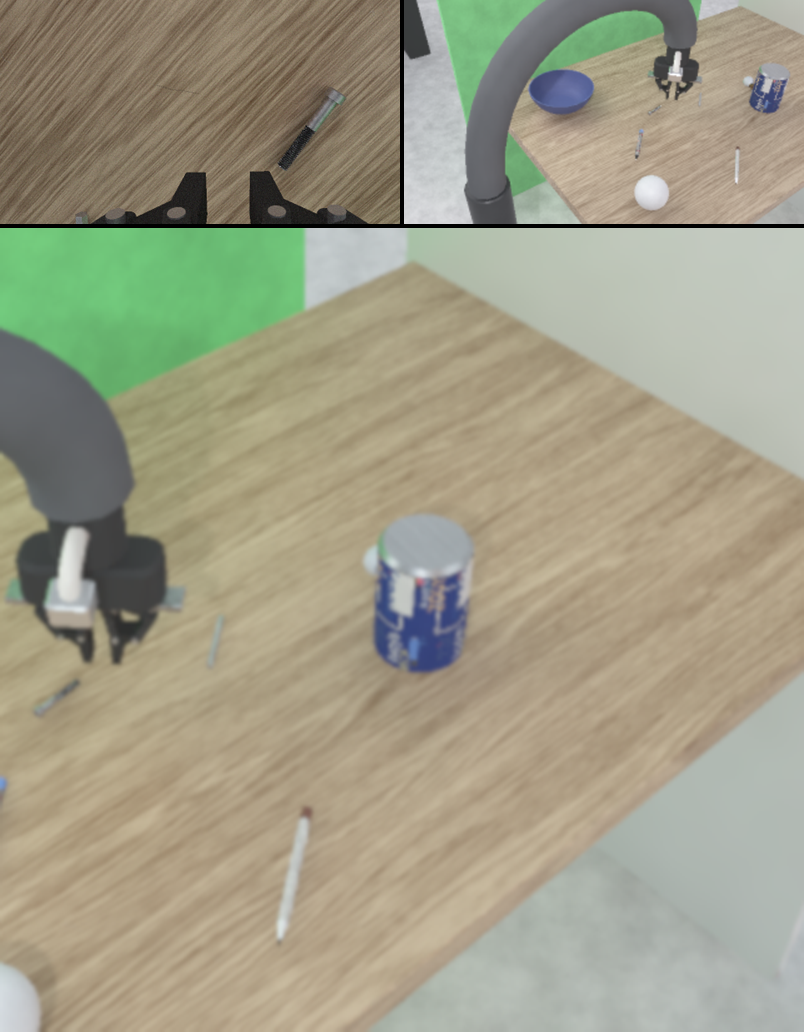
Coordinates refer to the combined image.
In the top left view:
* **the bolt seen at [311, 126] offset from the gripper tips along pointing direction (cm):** 3.5
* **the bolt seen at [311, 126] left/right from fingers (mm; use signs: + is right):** 38
